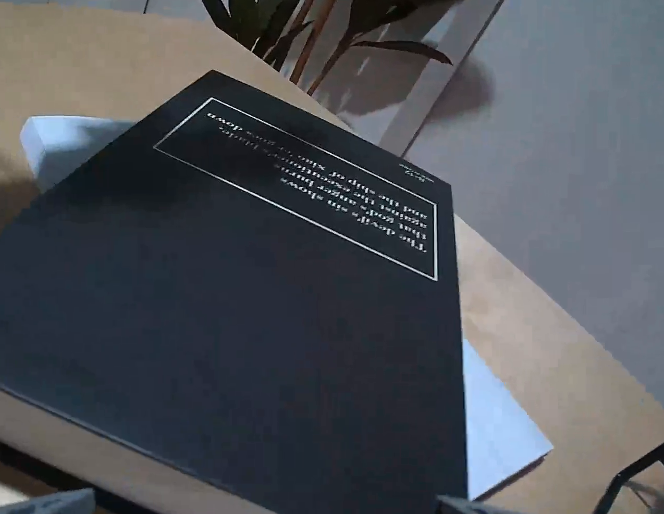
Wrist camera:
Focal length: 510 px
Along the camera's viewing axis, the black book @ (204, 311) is 16.6 centimetres out.
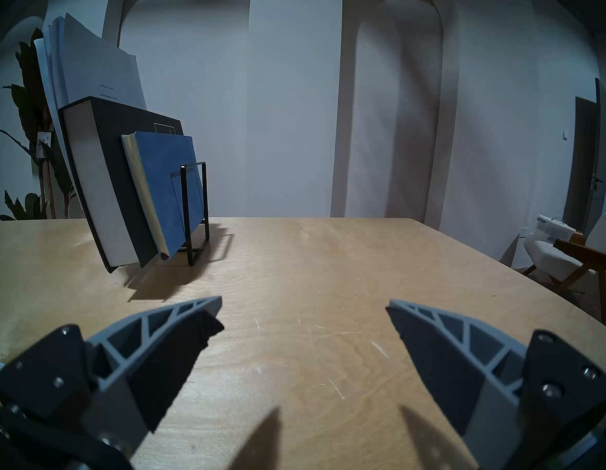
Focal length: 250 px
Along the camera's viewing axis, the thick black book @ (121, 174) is 22.8 centimetres out.
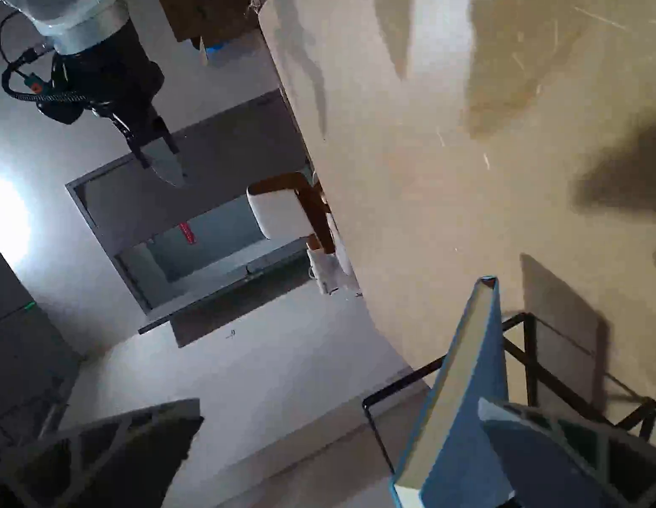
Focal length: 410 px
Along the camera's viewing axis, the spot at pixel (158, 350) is 358.3 centimetres out.
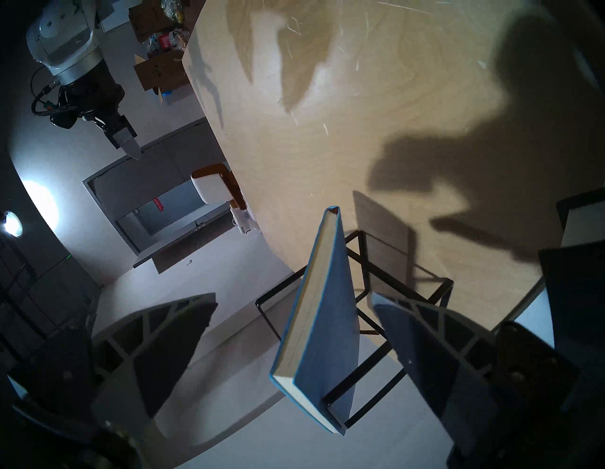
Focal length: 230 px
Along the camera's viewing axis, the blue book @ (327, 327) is 15.0 centimetres out.
